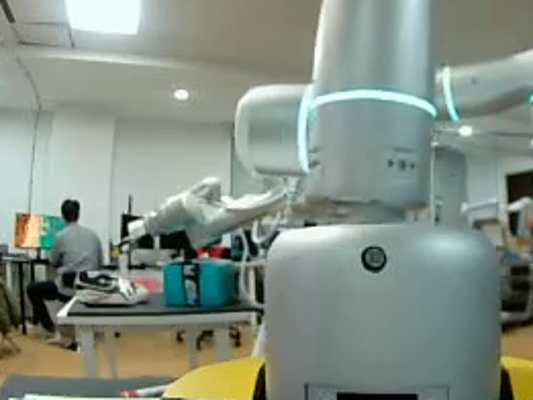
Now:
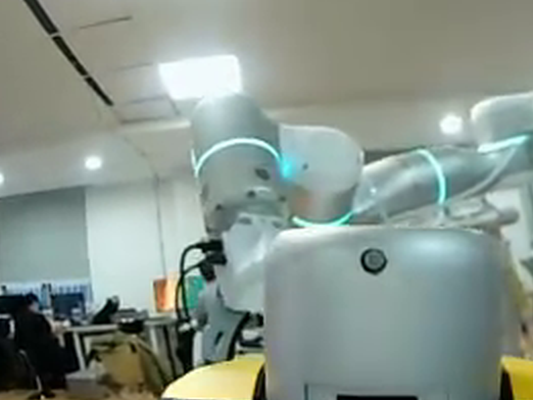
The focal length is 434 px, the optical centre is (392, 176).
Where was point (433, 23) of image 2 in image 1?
hidden
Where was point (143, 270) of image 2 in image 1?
[10, 202]
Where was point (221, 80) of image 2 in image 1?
[121, 18]
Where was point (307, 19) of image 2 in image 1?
out of view
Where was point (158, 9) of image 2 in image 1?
out of view
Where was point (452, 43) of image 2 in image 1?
hidden
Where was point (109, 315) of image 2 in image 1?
out of view
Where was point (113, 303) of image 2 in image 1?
out of view
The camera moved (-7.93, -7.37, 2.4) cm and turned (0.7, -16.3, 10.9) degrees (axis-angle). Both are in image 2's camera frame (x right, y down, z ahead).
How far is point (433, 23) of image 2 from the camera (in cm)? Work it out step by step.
In image 1: hidden, so can't triangulate
Depth by eye ≈ 298.1 cm
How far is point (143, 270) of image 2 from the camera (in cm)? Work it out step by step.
In image 1: (10, 202)
Lens distortion: too large to triangulate
Depth by eye ≈ 430.2 cm
